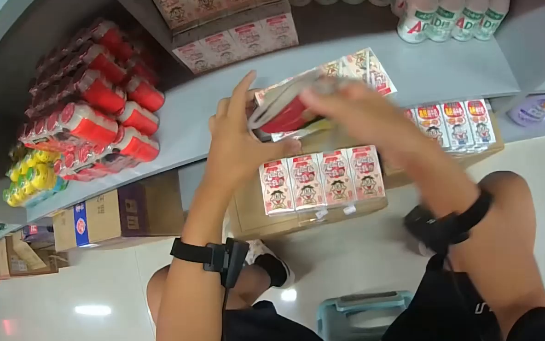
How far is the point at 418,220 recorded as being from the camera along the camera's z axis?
0.306m

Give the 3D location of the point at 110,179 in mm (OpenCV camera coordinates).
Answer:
(-333, 9, 511)

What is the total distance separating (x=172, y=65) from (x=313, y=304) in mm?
813

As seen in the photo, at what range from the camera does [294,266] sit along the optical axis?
87.7 cm

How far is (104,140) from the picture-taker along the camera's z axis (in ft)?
1.243

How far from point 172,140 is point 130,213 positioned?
0.284 metres

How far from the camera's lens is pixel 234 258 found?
38.0cm

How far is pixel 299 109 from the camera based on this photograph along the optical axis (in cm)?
30.7

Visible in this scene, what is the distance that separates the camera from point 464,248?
258 millimetres

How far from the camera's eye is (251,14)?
38.8 centimetres

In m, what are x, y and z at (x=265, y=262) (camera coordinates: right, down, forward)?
(-0.023, 0.269, 0.805)

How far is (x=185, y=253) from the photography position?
0.331 metres

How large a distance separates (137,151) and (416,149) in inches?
15.82

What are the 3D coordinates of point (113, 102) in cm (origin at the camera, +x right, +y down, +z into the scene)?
(-24.0, -10.7, 37.0)

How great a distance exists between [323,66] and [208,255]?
0.310 meters

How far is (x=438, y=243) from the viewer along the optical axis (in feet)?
1.003
